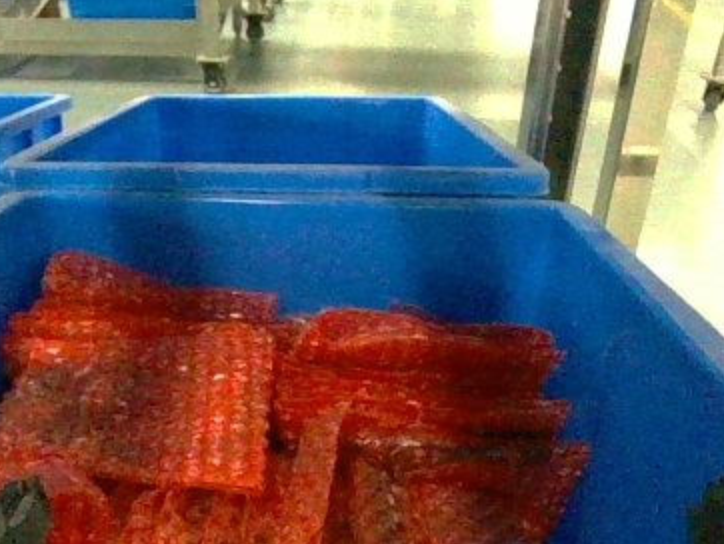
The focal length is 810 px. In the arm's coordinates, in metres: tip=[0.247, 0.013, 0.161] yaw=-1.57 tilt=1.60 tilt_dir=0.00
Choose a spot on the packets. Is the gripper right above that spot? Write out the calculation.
Packets: pixel (299, 485)
Spot straight below the gripper: below the image
Gap right in the image: about -0.009 m
Gap up in the image: about 0.188 m
Image right, in the arm's axes = (cos(yaw), sin(yaw)) = (cos(-1.57), sin(-1.57)) = (0.001, -1.000)
Image up, in the arm's axes = (-sin(yaw), cos(yaw)) = (1.000, 0.001)
Move = gap right * image right + gap up * image up = -0.009 * (0.001, -1.000) + 0.188 * (1.000, 0.001) = (0.188, 0.009) m
New position = tip + move = (0.247, 0.013) + (0.188, 0.009) = (0.435, 0.022) m
Length of the move = sqrt(0.188^2 + 0.009^2) = 0.188 m
Lined up (within 0.02 m)? 0.188 >= 0.02, so no
